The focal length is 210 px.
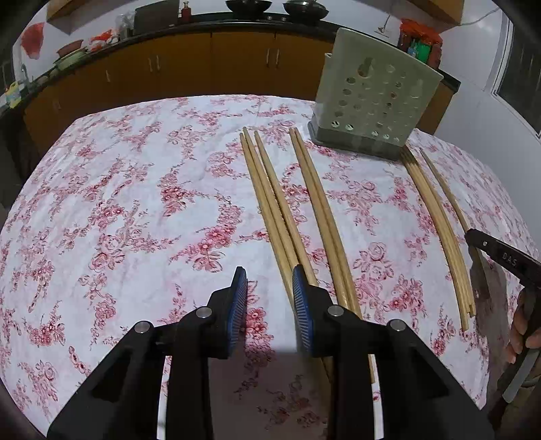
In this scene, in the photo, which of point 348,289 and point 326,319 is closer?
point 326,319

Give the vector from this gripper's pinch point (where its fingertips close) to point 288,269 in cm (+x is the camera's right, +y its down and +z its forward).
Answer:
(1.3, -0.1, 0.9)

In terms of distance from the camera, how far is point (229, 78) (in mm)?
1093

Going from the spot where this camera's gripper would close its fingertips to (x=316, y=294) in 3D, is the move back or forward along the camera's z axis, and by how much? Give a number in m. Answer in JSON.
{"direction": "back", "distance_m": 0.042}

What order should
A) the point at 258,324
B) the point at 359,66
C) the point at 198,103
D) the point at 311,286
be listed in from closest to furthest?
the point at 311,286 → the point at 258,324 → the point at 359,66 → the point at 198,103

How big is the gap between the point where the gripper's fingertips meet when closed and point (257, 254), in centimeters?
2.1

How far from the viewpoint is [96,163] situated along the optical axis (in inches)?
7.25

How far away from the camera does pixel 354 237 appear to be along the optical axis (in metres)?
0.162

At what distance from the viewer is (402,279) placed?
0.142 meters

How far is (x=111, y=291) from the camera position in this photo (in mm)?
111

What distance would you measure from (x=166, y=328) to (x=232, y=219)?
10.4cm

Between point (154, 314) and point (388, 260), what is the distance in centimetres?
18.0

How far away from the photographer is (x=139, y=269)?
0.126m

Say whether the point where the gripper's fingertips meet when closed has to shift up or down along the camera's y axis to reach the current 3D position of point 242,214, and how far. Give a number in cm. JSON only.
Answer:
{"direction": "up", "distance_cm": 3.9}

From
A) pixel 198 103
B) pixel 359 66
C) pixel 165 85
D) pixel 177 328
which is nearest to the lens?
pixel 177 328

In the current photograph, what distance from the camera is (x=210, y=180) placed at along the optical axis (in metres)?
0.182

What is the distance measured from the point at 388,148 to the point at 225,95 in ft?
0.878

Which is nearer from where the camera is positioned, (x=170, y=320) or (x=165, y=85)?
(x=170, y=320)

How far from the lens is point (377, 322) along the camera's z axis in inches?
4.78

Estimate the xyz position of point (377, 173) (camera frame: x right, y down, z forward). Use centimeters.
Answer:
(12.8, -5.5, 22.0)

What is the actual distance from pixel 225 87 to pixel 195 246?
135.4 centimetres

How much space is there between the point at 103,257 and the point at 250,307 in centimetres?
12.2

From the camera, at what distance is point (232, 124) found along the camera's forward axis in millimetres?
243

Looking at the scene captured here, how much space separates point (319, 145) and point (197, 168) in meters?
0.143

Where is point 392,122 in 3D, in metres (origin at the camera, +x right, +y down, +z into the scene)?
(0.147, -0.118, 0.200)

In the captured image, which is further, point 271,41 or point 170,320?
point 271,41

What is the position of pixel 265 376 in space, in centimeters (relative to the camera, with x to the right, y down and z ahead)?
(-0.3, 9.2, 9.7)
